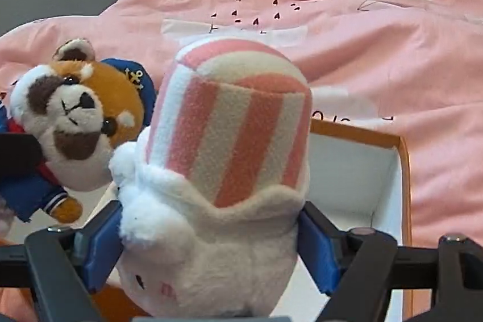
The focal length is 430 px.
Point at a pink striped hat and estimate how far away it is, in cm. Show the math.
Pixel: (230, 127)
Edges: (211, 204), (263, 45)
Apparent size = sqrt((263 - 211)^2 + (204 - 45)^2) = 167 px
Physical size ≈ 4.8 cm
Distance = focal length * physical size / apparent size = 430 * 4.8 / 167 = 12.4 cm
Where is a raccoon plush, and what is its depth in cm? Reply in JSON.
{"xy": [82, 107], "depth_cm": 19.3}
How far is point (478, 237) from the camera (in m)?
0.377
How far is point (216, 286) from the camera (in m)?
0.117
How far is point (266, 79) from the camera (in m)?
0.116
